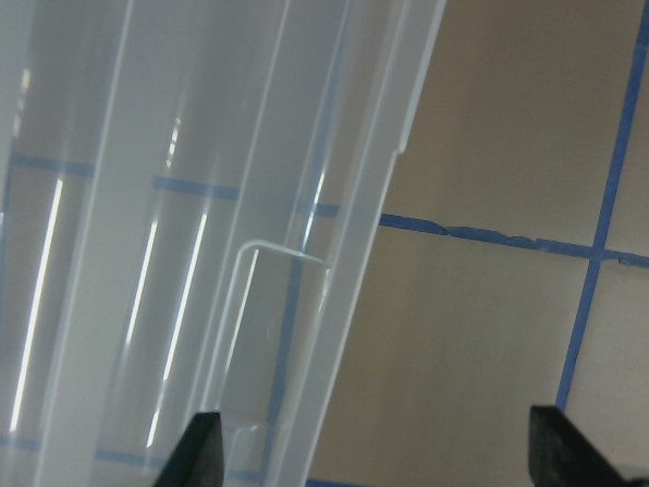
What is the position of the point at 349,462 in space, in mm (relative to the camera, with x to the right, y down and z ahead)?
(21, 188, 436)

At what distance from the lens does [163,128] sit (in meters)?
0.389

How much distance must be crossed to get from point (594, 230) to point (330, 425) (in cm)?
26.9

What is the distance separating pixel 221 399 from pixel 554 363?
28.0 centimetres

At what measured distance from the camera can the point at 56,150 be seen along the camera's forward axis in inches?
15.45

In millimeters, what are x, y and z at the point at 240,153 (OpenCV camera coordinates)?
(-65, -70, 392)

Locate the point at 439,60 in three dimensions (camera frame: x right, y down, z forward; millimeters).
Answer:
(87, -138, 379)

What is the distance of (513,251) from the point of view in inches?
15.86

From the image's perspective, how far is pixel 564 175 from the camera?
15.48 inches

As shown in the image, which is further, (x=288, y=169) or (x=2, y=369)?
(x=2, y=369)

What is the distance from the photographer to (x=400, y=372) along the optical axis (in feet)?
1.380

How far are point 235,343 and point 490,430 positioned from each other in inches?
8.98

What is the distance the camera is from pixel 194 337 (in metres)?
0.418

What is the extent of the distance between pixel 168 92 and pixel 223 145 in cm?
5.7

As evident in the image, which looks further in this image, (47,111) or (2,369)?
(2,369)

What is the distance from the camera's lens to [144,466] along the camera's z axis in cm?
43.8

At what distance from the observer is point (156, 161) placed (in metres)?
0.394

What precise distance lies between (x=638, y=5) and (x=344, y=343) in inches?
13.51

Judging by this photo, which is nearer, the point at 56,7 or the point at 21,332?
the point at 56,7

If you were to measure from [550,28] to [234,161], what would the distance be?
0.259 metres

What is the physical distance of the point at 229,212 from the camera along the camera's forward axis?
400 mm
